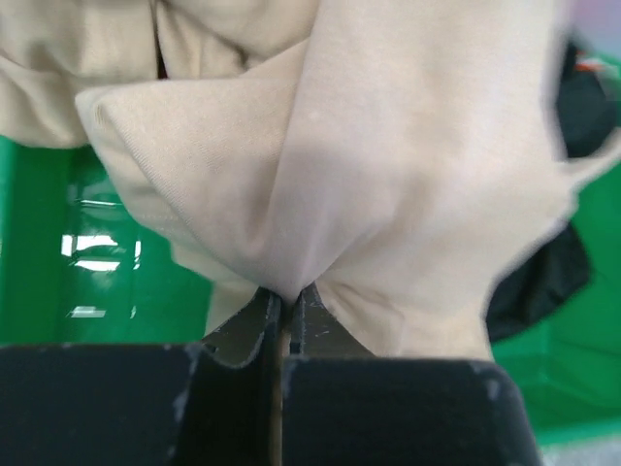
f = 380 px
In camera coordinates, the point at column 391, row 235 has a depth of 143 millimeters.
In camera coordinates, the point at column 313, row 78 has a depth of 118 millimeters.
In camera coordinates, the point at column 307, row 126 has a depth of 119 millimeters.
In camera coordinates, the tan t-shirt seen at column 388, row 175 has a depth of 131 millimeters.
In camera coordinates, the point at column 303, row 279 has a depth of 122 millimeters.
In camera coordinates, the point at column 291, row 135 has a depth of 119 millimeters.
